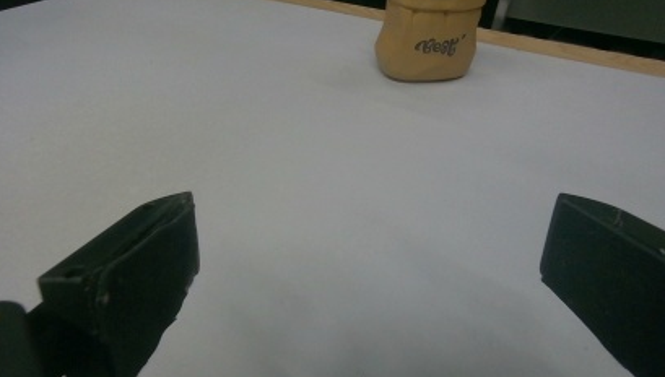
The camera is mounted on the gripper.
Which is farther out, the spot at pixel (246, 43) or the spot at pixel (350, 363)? The spot at pixel (246, 43)
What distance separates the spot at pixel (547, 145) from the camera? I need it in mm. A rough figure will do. 238 millimeters
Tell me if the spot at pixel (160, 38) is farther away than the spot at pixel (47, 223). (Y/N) Y
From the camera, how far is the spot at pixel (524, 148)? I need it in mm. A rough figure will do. 235 millimeters
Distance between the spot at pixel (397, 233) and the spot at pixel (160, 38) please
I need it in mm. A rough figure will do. 353 millimeters
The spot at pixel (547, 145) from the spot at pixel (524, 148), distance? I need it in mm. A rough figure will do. 17 millimeters
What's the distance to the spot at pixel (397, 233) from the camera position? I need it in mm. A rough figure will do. 186 millimeters
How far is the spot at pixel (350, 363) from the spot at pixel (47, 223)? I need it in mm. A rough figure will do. 180 millimeters
